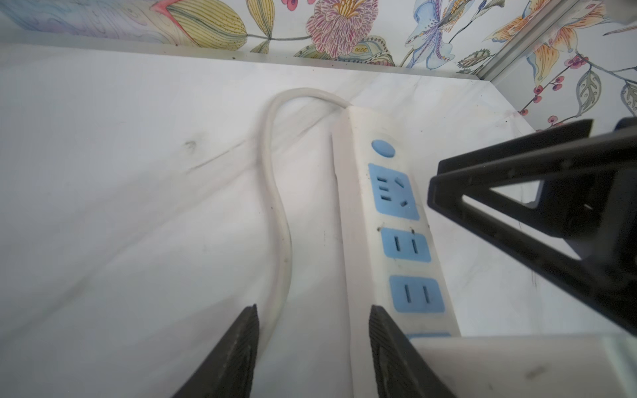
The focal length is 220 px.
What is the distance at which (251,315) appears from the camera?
8.8cm

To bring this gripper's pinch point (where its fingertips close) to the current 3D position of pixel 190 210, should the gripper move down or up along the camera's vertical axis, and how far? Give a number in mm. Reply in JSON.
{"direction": "up", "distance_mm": 42}

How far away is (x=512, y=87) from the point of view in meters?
0.510

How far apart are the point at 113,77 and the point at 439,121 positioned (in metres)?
0.322

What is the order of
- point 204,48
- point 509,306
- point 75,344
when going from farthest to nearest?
1. point 204,48
2. point 509,306
3. point 75,344

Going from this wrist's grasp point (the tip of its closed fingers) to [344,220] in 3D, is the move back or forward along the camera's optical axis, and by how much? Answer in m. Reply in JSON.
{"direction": "forward", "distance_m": 0.040}

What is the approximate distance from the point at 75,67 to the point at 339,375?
0.704 ft

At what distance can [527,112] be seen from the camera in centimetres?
49.9

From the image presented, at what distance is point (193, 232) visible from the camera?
113 mm

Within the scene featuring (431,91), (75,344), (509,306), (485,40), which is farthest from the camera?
(485,40)

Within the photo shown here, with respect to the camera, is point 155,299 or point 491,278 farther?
point 491,278

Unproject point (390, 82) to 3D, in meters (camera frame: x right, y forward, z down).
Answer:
(0.095, 0.286, -0.133)

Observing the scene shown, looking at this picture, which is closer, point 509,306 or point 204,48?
point 509,306

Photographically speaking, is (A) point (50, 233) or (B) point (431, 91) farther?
(B) point (431, 91)

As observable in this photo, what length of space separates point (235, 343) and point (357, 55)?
0.336 metres

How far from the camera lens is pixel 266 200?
0.137 metres

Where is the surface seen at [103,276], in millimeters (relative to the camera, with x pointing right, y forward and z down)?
(-87, 91, 32)

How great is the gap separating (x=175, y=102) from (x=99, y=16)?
0.291ft

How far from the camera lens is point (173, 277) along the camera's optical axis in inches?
3.95

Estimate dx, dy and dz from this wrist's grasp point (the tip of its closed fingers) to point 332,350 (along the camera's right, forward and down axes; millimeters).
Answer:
(8, 16, 22)

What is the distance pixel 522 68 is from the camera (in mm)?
491

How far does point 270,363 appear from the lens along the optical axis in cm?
9.8

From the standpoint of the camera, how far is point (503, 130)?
14.42 inches

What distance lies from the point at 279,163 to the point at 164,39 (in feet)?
0.482

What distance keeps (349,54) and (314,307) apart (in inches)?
11.74

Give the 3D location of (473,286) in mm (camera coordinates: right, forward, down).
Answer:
(121, 172, 66)

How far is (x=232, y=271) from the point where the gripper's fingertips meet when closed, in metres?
0.047
